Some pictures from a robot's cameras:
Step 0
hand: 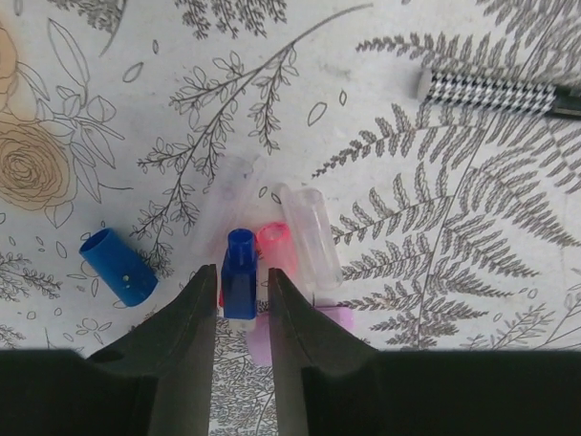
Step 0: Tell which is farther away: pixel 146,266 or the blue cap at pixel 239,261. Pixel 146,266.
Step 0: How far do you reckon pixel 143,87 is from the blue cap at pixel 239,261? Approximately 66 mm.
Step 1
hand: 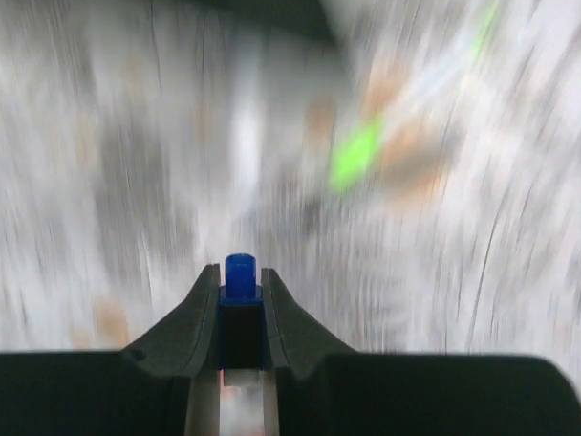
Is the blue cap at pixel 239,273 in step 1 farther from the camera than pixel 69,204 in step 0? No.
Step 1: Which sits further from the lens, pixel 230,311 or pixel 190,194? Pixel 190,194.
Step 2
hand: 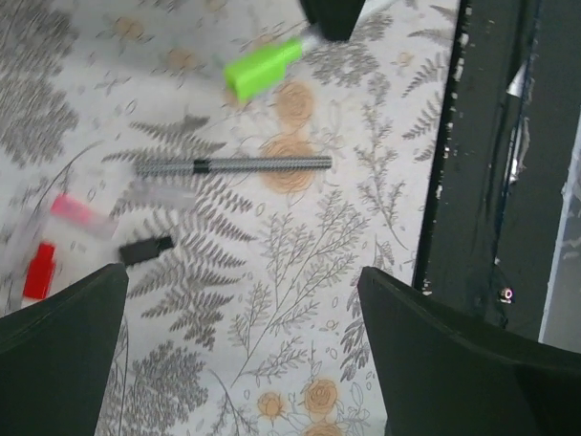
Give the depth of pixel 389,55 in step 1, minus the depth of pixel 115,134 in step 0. 96 mm.
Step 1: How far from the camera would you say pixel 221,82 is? Approximately 255 mm.
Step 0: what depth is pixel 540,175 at Approximately 144 mm.
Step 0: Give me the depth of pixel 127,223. Approximately 156 mm.
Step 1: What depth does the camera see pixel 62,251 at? Approximately 301 mm.
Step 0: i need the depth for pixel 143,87 Approximately 127 mm.
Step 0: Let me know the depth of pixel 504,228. Approximately 156 mm.
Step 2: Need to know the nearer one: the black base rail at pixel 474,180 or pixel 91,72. Pixel 91,72.
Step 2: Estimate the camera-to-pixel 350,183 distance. Approximately 301 mm.
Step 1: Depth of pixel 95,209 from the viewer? Approximately 289 mm.
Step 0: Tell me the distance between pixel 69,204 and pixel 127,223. Approximately 23 mm.
